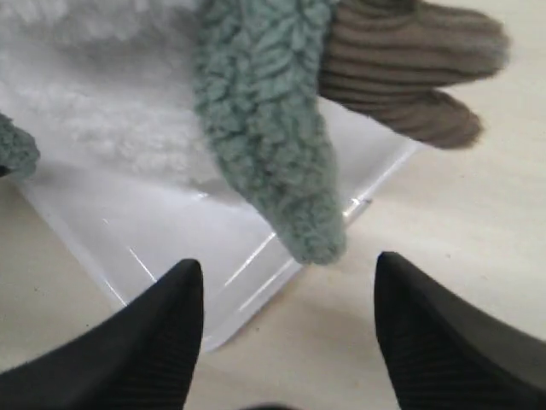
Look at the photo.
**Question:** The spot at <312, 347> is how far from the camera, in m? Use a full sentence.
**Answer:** The spot at <312, 347> appears at a camera distance of 0.213 m.

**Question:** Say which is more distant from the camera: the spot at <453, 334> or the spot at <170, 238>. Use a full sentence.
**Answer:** Depth comparison of the spot at <453, 334> and the spot at <170, 238>: the farther is the spot at <170, 238>.

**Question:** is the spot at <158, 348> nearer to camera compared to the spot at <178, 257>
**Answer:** Yes.

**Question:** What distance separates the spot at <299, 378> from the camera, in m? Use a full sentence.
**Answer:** The distance between the lens and the spot at <299, 378> is 0.211 m.

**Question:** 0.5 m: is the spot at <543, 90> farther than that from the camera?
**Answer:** No.

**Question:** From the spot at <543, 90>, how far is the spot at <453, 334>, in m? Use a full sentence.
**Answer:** The real-world distance between the spot at <543, 90> and the spot at <453, 334> is approximately 0.199 m.

